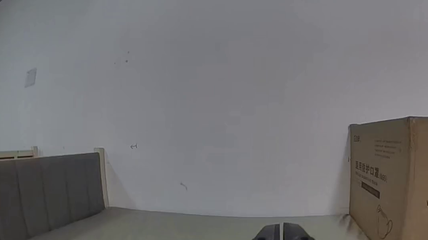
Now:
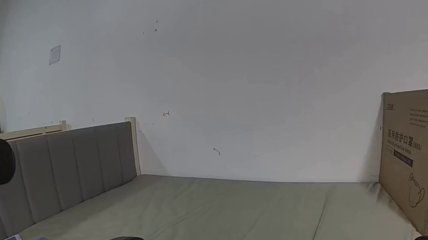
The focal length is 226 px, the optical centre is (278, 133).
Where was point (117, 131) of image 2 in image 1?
[85, 162]
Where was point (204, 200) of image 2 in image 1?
[169, 235]
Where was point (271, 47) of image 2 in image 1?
[238, 81]
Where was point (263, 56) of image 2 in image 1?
[229, 90]
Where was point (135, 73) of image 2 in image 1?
[105, 103]
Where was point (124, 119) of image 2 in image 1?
[93, 149]
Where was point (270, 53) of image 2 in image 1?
[237, 87]
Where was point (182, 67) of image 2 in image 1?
[150, 100]
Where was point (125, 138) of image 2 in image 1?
[93, 169]
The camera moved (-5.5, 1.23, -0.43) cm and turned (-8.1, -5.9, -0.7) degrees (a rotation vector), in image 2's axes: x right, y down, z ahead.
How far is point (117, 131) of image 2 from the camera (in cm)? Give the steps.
Same point in image 1: (85, 162)
Lens distortion: too large to triangulate
Depth by eye ≈ 111.8 cm
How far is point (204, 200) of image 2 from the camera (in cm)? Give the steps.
Same point in image 1: (169, 235)
Lens distortion: too large to triangulate
Depth by eye ≈ 97.3 cm
